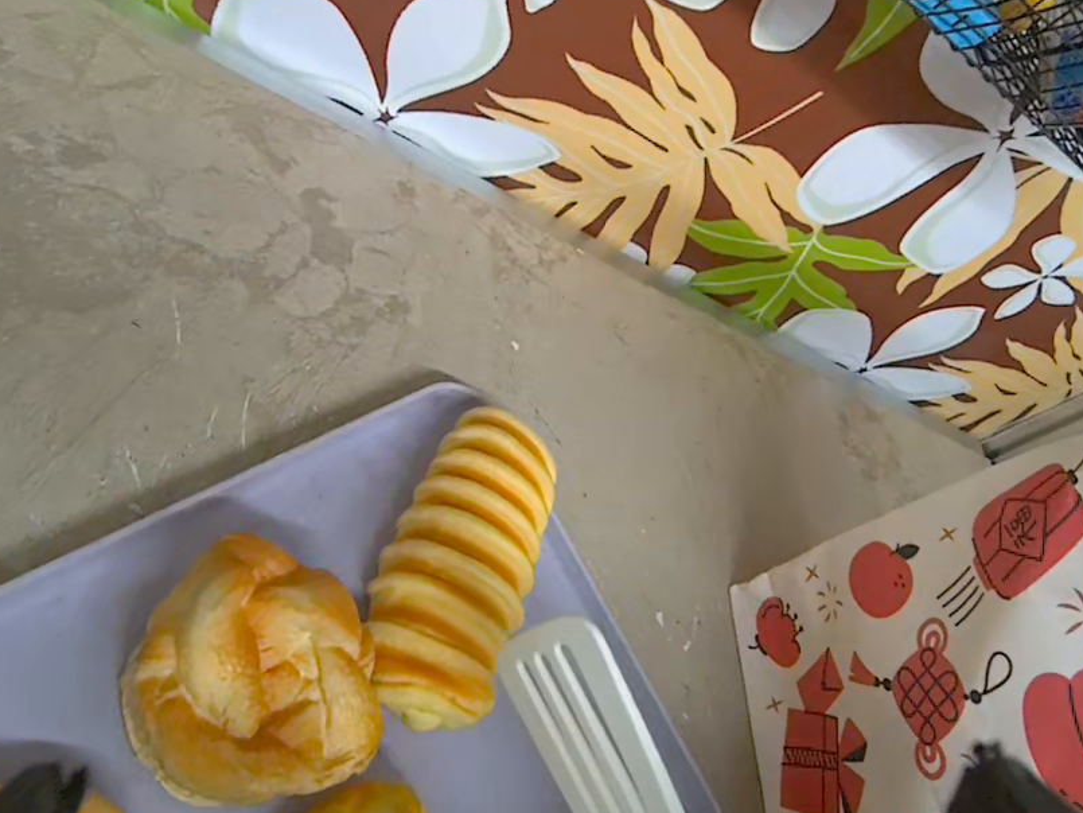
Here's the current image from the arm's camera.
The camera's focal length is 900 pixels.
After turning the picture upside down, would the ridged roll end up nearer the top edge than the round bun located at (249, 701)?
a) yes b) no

b

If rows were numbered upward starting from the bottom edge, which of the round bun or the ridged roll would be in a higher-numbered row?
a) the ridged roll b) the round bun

a

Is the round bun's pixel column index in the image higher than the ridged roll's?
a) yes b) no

b

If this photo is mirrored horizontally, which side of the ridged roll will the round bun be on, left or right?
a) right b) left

a

